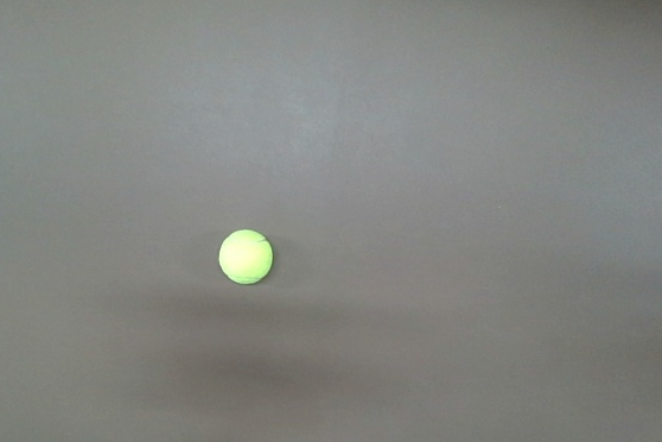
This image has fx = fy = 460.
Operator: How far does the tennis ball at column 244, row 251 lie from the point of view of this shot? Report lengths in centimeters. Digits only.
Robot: 54.8
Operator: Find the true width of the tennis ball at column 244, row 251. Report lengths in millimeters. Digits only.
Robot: 63
